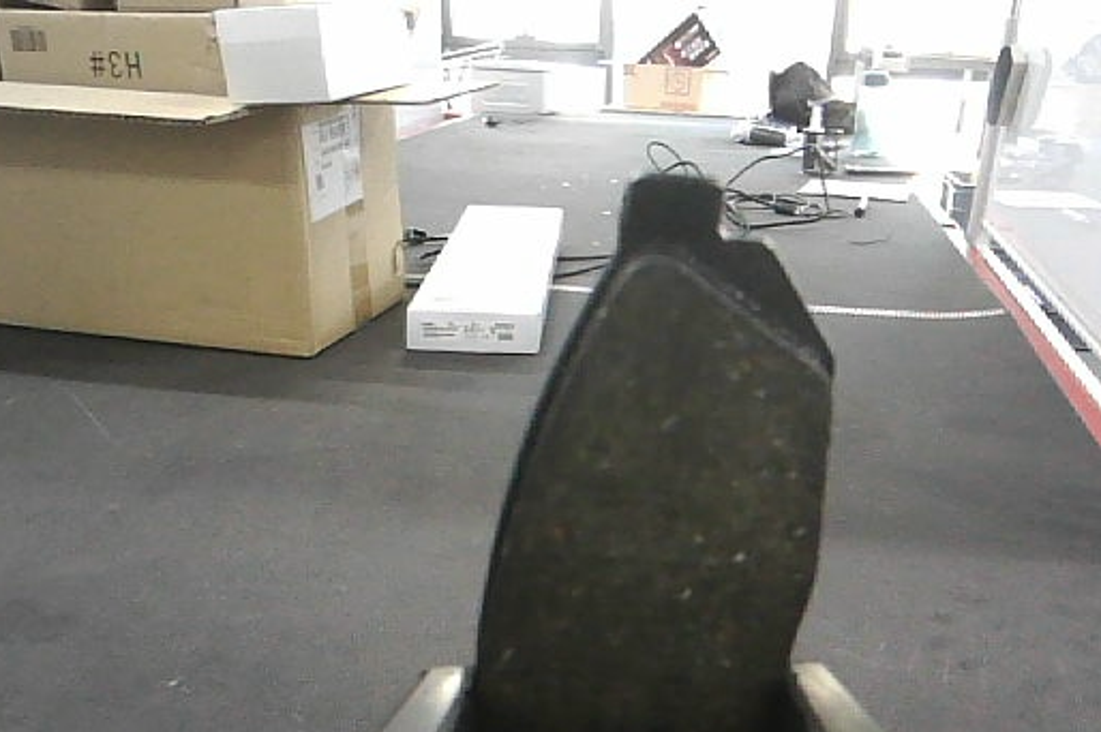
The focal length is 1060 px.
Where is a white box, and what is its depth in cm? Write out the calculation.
Pixel: (478, 300)
Opposite edges: (426, 276), (550, 282)
Apparent size = √((550 - 426)² + (282 - 276)²) = 124 px
Actual size ≈ 14.2 cm
Depth = focal length × actual size / apparent size = 1060 × 14.2 / 124 = 121.4 cm
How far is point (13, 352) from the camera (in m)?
1.065
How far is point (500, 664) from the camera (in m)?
0.114
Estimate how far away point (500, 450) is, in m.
0.887
